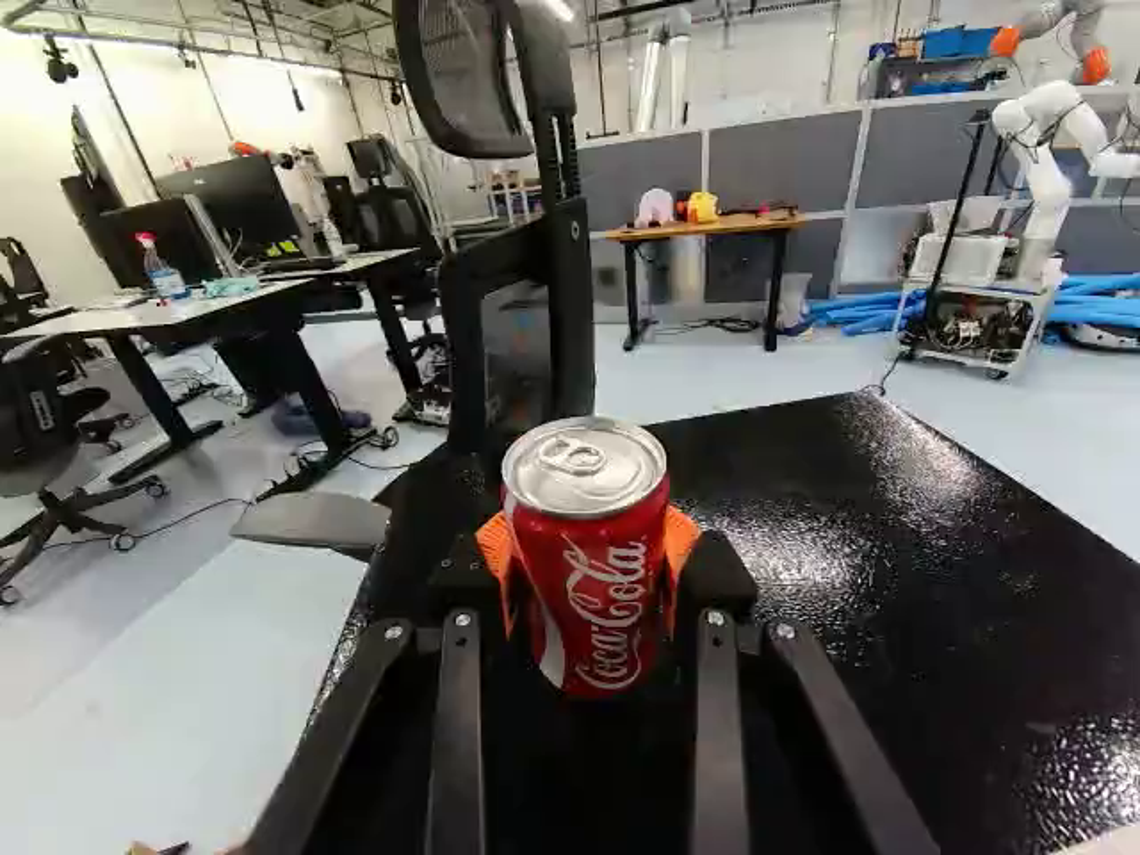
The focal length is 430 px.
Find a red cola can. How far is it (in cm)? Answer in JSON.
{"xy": [583, 480], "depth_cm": 13.9}
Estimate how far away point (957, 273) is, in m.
1.95
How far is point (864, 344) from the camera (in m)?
2.52
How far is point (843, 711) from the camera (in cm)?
10.0
